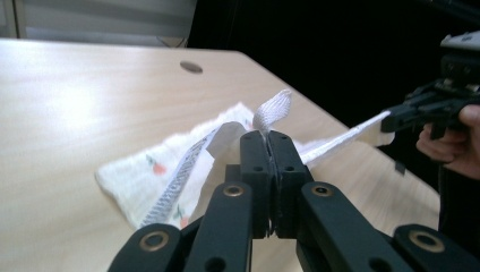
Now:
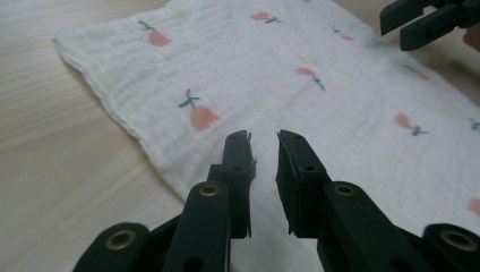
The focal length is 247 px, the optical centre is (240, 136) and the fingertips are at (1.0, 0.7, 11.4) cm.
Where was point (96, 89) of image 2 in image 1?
[123, 209]
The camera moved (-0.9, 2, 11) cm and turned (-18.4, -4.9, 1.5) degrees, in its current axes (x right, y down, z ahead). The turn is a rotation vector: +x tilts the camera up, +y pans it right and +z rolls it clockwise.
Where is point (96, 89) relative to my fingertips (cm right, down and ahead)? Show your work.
Match in image 1: (123, 209)
Lens distortion: small
Without the rotation = (123, 209) rotated by (18.4, 4.9, -1.5) degrees = (153, 129)
Disparity in x = 153 - 96 = 57 px
Pixels from centre = 153 - 240 = -87 px
Depth = (focal length * move right - pixels from centre * move ahead) / disparity = (247 * (-0.9) - (-87) * 11) / 57 = (-222.3 - (-957)) / 57 = 734.7 / 57 = 12.9 cm
Right of the camera = (x - centre x) * depth / focal length = (96 - 240) * 12.9 / 247 = -7.5 cm
Down from the camera = (y - centre y) * depth / focal length = (89 - 136) * 12.9 / 247 = -2.5 cm
Offset = (right, down, depth) - fingertips = (-7.5, -2.5, 12.9) - (1.0, 0.7, 11.4) = (-8.5, -3.2, 1.5) cm
Would the fingertips close on that exact spot? no
